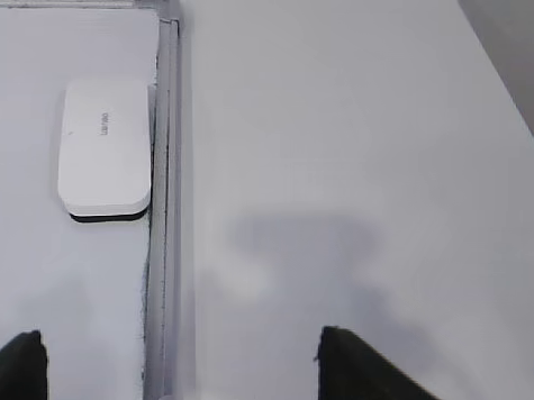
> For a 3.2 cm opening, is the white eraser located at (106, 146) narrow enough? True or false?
False.
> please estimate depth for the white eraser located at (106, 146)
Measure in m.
0.371 m.
